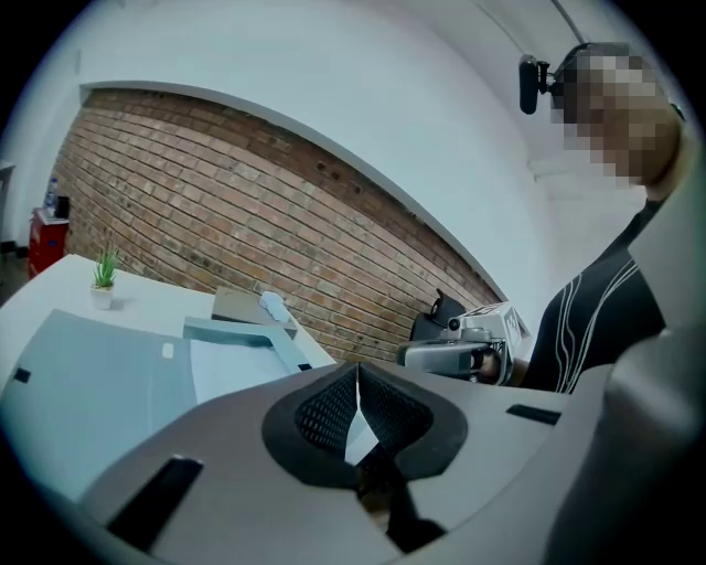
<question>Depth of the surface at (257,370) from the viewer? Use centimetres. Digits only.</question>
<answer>29.8</answer>
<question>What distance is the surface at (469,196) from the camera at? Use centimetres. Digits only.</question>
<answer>71.3</answer>
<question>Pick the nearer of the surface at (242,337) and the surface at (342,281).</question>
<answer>surface at (242,337)</answer>
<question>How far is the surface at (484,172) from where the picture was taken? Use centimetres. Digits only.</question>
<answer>70.2</answer>
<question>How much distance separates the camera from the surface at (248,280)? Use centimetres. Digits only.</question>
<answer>62.8</answer>
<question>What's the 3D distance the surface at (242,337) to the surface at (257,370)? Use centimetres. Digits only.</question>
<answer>7.9</answer>
